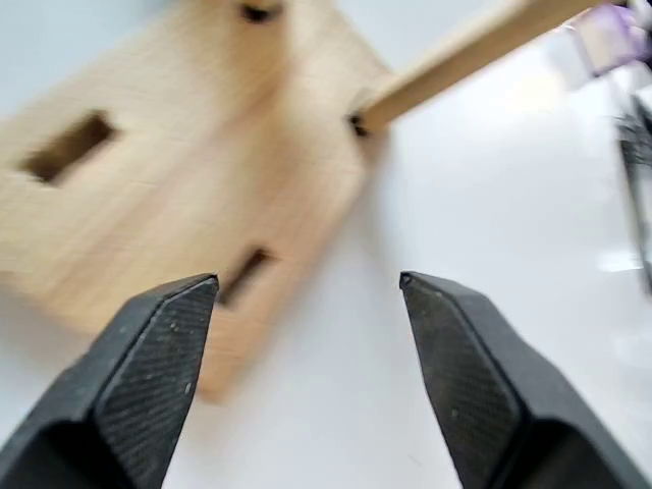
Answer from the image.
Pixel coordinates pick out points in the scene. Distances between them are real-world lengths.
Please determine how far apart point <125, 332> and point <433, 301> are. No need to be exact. 7 centimetres
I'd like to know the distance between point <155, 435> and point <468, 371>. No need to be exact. 7 centimetres
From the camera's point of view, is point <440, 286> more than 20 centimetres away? no
